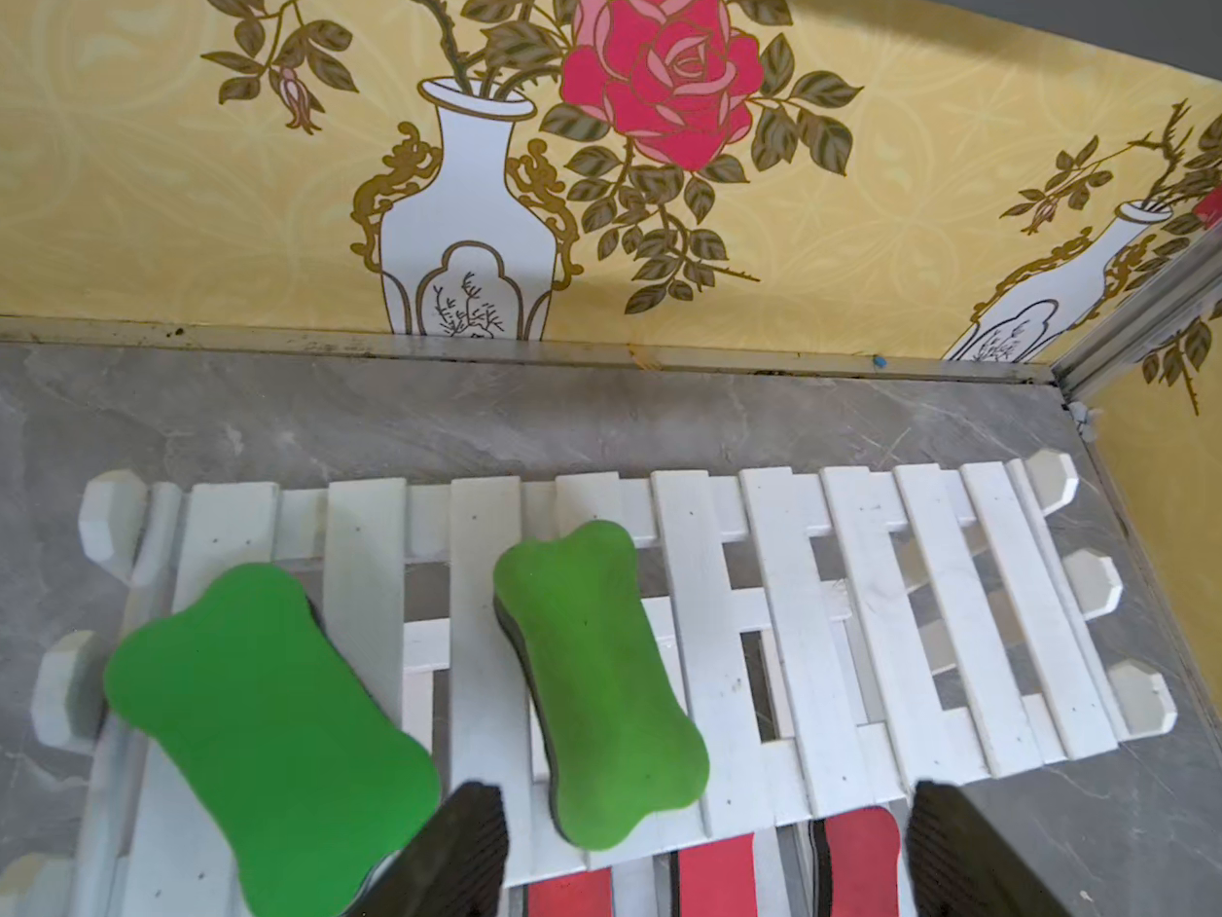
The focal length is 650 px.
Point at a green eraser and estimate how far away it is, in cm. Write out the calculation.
Position in the image: (629, 766)
Edge pixels: (535, 704), (663, 665)
Size in pixels = √((663 − 535)² + (704 − 665)²) = 134 px
Physical size ≈ 3.2 cm
Depth = focal length × physical size / size in pixels = 650 × 3.2 / 134 = 15.5 cm
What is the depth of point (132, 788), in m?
0.141
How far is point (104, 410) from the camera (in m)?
0.439
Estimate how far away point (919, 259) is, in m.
0.581
